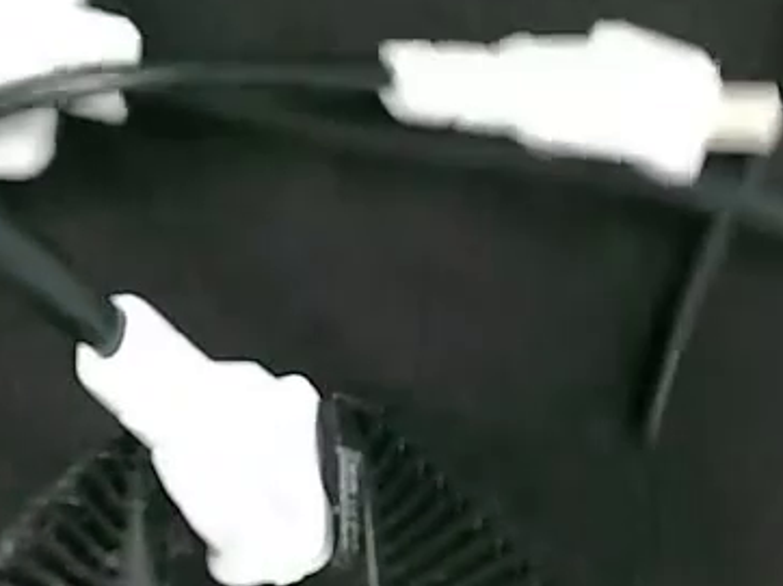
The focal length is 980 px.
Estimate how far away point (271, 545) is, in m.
0.115
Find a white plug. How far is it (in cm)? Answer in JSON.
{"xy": [626, 94], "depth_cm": 12.6}
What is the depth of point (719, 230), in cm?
15.0
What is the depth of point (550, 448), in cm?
15.1
